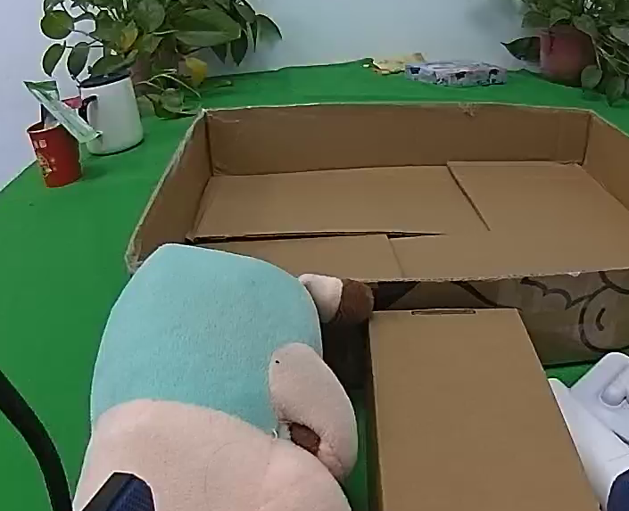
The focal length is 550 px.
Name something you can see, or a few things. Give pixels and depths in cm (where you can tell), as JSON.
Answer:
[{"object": "black cable", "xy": [4, 382]}, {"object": "red cup", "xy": [54, 152], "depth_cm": 66.6}, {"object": "white mug", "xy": [113, 110], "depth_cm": 75.3}]

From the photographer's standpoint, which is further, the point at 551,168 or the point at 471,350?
the point at 551,168

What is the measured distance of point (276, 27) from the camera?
125.3 centimetres

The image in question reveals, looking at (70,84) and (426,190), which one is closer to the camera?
(426,190)

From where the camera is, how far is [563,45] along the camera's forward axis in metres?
1.099

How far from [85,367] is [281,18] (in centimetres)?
110.6

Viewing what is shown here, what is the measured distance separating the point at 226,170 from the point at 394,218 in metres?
0.220

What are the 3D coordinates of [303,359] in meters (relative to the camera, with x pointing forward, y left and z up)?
(0.204, 0.004, -0.039)

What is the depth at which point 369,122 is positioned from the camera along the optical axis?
59.0 cm

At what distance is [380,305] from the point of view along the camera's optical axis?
0.281 metres

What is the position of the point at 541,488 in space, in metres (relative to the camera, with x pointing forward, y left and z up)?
(0.176, -0.082, -0.085)

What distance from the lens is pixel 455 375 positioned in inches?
9.28

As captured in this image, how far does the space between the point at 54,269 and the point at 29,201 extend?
22.9 cm

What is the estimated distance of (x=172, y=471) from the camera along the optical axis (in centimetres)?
15.9

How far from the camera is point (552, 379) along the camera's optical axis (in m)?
0.277

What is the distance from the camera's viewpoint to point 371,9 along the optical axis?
1236 millimetres

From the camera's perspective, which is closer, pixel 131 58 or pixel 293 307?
pixel 293 307

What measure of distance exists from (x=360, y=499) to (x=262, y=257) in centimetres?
23.8
